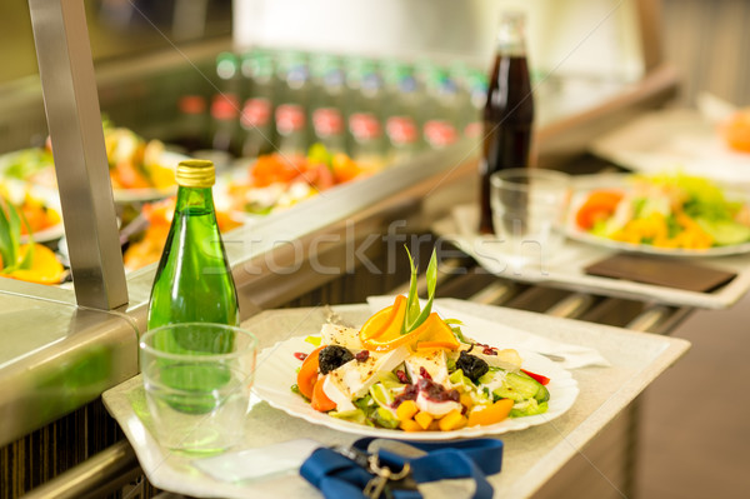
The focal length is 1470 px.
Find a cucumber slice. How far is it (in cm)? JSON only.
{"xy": [518, 387], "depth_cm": 109.1}
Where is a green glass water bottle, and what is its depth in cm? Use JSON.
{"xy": [194, 258], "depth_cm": 116.7}
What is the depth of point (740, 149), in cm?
205.8
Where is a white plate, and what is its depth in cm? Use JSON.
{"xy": [295, 405], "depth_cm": 107.3}
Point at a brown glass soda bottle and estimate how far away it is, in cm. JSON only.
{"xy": [506, 113], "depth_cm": 164.7}
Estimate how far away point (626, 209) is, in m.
1.619
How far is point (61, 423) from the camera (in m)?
1.129
